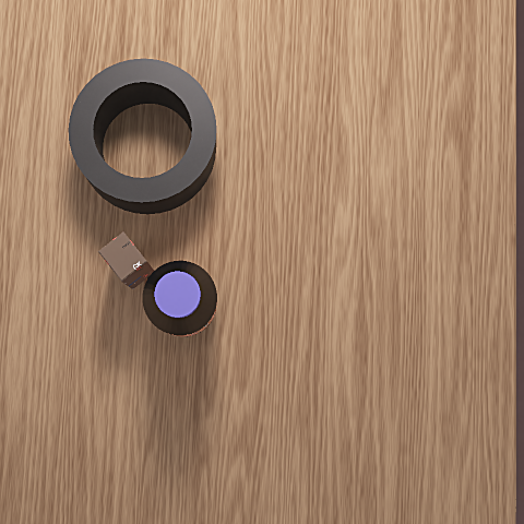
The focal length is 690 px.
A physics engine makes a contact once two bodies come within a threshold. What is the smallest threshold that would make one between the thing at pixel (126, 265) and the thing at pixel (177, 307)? 1 cm
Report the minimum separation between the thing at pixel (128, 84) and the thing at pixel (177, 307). 5 cm
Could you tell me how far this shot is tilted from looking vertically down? 8 deg
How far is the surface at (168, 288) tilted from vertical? 90 deg
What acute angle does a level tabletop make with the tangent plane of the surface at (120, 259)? 0 deg
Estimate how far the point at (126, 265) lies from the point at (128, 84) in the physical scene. 15 cm
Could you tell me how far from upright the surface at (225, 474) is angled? 90 deg
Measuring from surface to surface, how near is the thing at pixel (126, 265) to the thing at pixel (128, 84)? 3 cm
